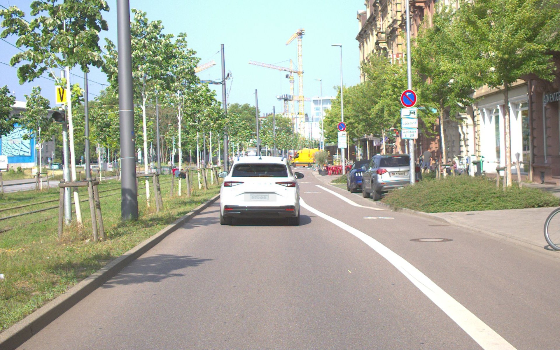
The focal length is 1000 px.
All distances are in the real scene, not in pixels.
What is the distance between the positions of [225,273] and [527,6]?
16.5 metres

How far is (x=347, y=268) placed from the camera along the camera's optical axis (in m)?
13.7

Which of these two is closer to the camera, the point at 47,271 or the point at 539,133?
the point at 47,271

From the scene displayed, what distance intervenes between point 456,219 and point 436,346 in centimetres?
1555

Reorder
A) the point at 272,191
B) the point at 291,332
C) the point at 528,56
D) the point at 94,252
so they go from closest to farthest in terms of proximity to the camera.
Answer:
the point at 291,332
the point at 94,252
the point at 272,191
the point at 528,56

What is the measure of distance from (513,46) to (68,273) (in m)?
16.6

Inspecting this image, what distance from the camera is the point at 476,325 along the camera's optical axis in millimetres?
9073

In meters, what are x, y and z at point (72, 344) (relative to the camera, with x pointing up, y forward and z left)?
(-1.41, 8.20, 1.68)

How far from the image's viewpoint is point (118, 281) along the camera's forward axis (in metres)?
12.5

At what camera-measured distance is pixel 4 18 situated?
1748cm

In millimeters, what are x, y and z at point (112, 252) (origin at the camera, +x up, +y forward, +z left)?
(-1238, 15303, 2541)

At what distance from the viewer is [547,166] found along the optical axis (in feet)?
136

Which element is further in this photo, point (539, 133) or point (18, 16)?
point (539, 133)

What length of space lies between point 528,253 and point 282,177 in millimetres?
7382

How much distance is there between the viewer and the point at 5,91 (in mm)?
47775

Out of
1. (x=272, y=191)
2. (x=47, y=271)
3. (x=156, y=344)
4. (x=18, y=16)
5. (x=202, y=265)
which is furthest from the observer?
(x=272, y=191)

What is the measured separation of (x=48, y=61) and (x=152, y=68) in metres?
9.55

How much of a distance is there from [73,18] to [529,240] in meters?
8.84

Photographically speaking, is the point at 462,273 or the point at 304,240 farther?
the point at 304,240

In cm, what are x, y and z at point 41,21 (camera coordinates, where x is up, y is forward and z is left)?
(269, 1804, 428)

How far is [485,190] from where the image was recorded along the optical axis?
2689 cm

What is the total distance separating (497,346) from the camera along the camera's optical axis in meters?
8.12

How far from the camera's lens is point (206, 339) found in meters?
8.34
